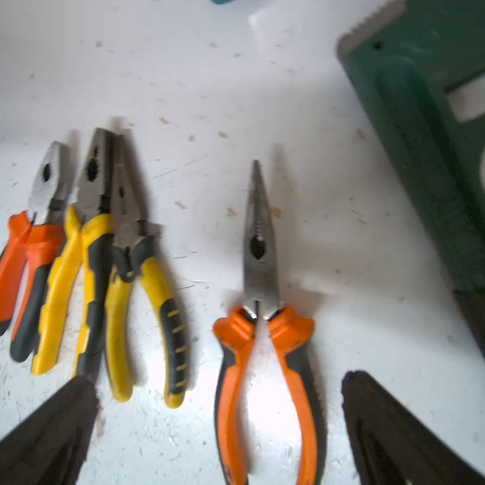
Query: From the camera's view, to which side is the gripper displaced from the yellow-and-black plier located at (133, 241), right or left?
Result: right
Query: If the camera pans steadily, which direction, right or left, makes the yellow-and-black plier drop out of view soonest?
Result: right
